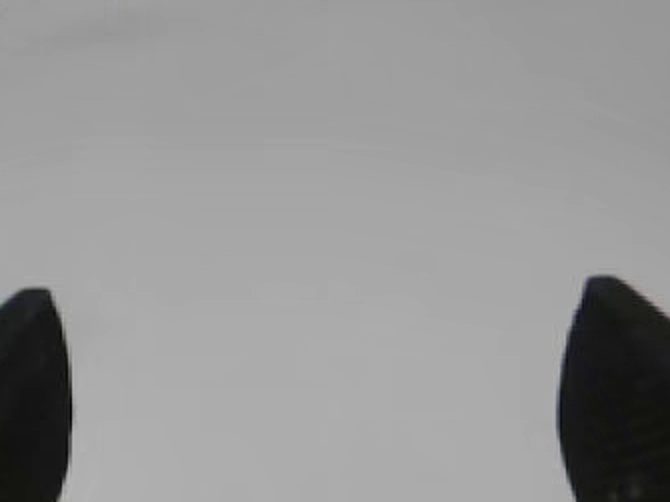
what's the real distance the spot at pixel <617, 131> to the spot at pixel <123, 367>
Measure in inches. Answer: Approximately 8.1 inches.
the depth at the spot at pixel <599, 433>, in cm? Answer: Approximately 11.1 centimetres.
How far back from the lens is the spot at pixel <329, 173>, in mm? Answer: Approximately 370 millimetres.
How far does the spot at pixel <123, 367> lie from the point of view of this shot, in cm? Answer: Approximately 32.5 centimetres.
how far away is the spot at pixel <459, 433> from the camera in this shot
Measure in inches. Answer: Approximately 12.4 inches.
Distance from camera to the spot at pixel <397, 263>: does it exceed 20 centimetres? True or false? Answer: True.
